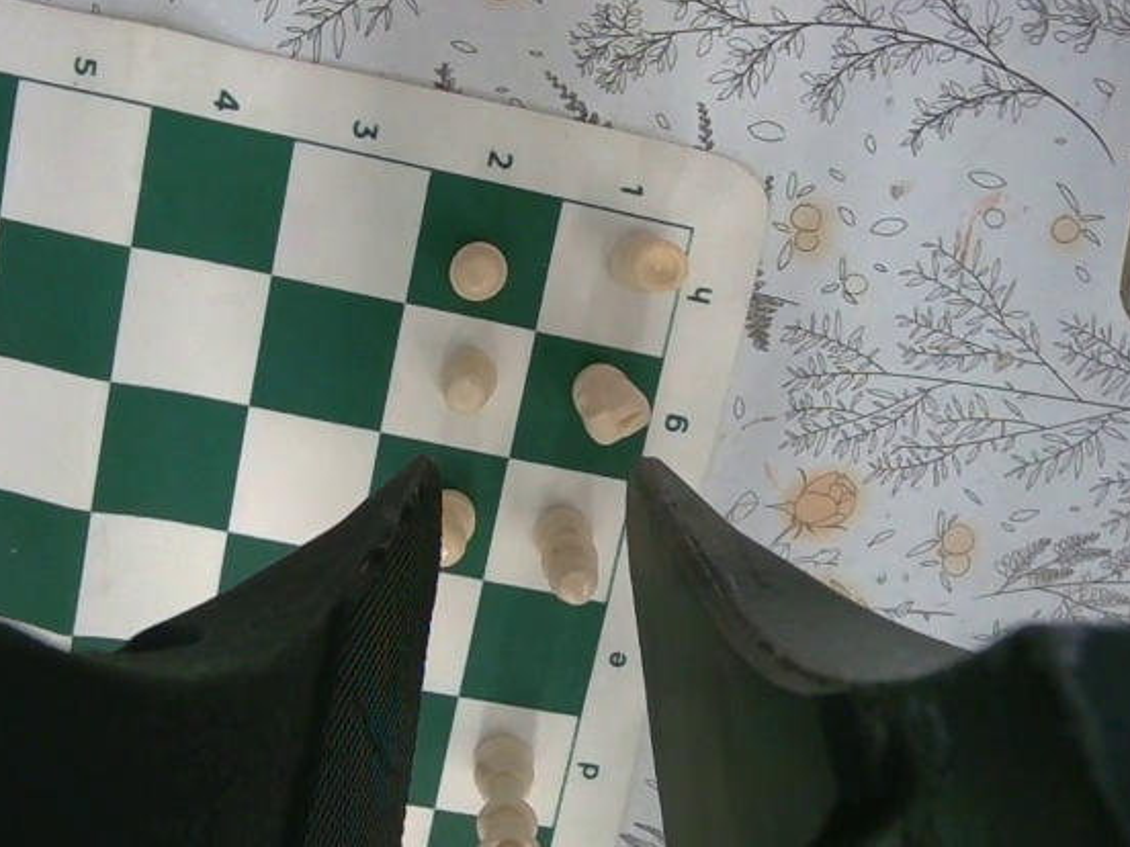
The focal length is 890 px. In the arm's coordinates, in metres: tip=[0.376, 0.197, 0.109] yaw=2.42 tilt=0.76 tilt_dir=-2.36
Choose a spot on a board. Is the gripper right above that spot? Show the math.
Board: at (113, 316)
Spot straight below the gripper: (516, 391)
Offset right in the image ~ -0.108 m
Offset up in the image ~ 0.022 m
Image right, in the arm's axes = (cos(yaw), sin(yaw)) = (cos(2.42), sin(2.42)) = (-0.751, 0.661)
Image up, in the arm's axes = (-sin(yaw), cos(yaw)) = (-0.661, -0.751)
Move = offset right * image right + offset up * image up = -0.108 * (-0.751, 0.661) + 0.022 * (-0.661, -0.751) = (0.067, -0.088) m
New position = tip + move = (0.376, 0.197) + (0.067, -0.088) = (0.443, 0.109) m
Length of the move = sqrt(0.067**2 + (-0.088)**2) = 0.111 m
Lined up (within 0.02 m)? 0.111 >= 0.02, so no
